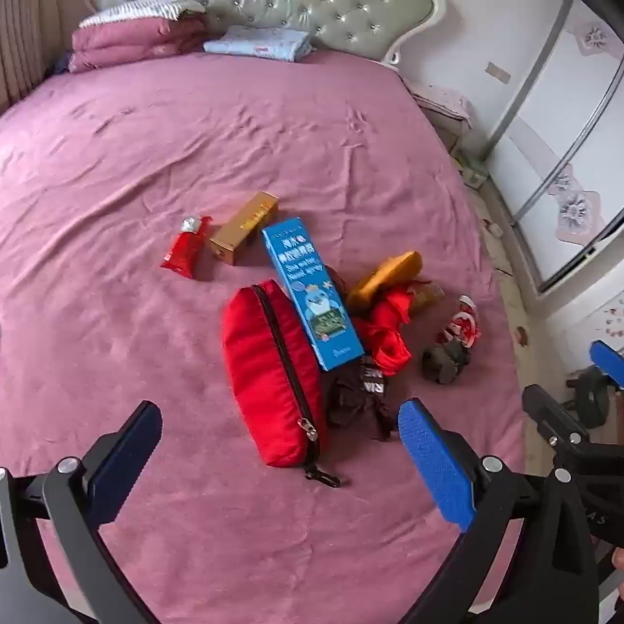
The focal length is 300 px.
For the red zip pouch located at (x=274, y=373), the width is 9.2 centimeters.
